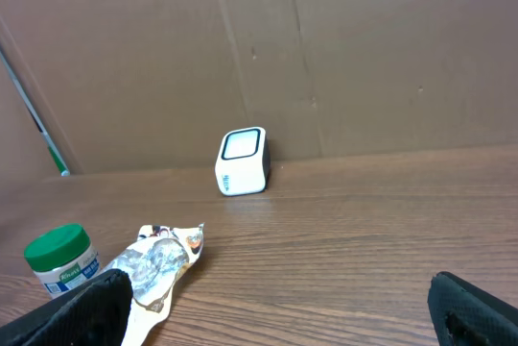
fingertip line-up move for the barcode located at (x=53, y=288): 11.1 inches left and 8.5 inches down
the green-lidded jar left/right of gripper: left
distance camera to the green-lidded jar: 14.5 inches
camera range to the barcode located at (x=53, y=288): 14.8 inches
